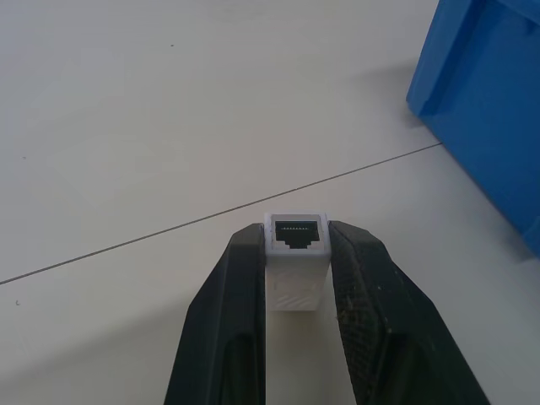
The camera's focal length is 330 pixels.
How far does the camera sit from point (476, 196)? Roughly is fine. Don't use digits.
Sixteen centimetres
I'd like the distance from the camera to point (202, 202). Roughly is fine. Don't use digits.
Fifteen centimetres
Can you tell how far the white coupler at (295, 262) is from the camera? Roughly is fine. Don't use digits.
Nine centimetres
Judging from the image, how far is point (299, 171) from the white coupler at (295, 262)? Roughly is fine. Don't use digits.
Eight centimetres
